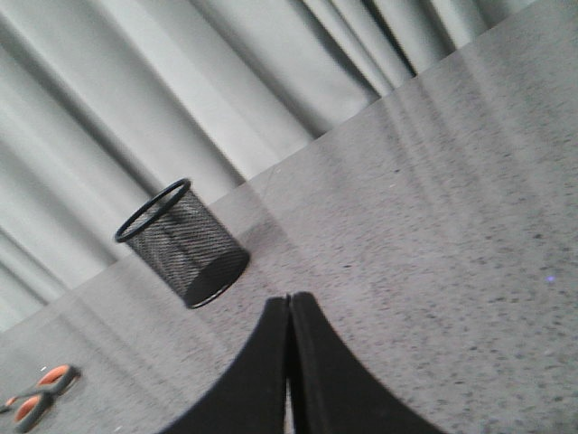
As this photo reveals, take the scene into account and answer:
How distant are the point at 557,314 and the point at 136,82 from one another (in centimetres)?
64.1

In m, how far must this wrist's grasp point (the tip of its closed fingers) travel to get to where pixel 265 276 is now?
0.269

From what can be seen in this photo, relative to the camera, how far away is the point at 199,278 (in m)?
0.409

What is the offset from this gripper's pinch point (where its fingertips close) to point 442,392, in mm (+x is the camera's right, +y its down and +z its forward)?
(63, 47, 72)

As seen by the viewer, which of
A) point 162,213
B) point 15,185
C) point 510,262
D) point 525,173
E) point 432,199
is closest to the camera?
point 510,262

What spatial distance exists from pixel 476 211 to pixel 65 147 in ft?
2.110

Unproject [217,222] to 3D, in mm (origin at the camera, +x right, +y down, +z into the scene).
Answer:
(-73, 15, 426)

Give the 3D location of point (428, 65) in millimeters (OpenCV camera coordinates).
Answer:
(192, -201, 629)

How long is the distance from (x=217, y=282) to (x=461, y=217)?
22.8 centimetres

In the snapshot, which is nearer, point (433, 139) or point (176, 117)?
point (433, 139)

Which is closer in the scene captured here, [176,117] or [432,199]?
[432,199]

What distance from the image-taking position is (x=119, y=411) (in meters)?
0.348

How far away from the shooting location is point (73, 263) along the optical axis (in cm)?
81.7

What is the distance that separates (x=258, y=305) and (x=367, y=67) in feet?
1.349

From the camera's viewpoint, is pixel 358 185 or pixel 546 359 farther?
pixel 358 185

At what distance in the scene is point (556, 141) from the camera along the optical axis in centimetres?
28.4

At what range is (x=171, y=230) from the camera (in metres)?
0.387

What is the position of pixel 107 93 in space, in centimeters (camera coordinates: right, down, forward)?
(-27.8, -17.1, 66.7)

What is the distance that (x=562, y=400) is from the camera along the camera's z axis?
157 millimetres

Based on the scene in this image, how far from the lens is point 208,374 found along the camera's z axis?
1.029 feet

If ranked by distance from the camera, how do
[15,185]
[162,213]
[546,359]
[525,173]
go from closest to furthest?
[546,359]
[525,173]
[162,213]
[15,185]

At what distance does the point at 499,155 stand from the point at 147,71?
21.37 inches

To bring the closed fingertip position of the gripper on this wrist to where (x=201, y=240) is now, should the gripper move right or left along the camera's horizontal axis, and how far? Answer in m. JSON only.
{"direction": "left", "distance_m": 0.084}

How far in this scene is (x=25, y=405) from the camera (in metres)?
0.462

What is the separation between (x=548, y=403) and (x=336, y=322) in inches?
5.08

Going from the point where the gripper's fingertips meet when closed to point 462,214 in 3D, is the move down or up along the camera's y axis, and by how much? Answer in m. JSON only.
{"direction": "up", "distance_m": 0.027}

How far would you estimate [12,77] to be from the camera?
2.198 ft
